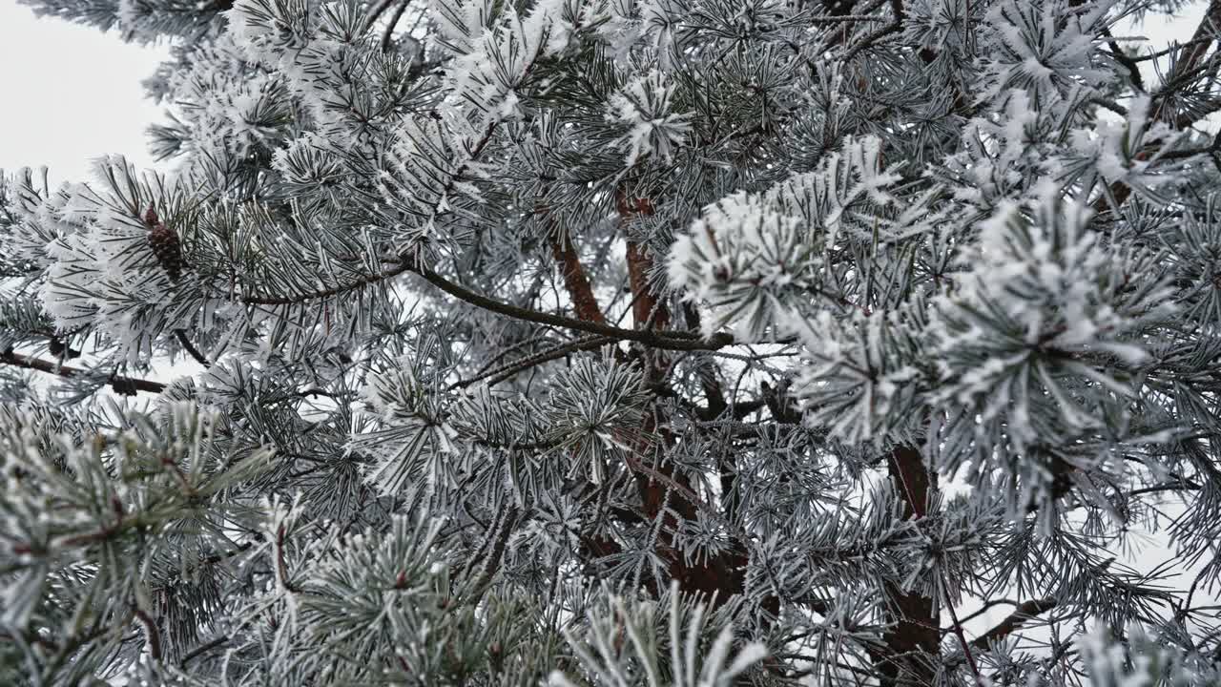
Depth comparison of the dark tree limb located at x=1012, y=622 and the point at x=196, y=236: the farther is the dark tree limb located at x=1012, y=622.
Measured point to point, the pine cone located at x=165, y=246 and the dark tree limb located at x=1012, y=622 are 87 cm apart.
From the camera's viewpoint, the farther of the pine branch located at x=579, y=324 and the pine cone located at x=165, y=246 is the pine branch.
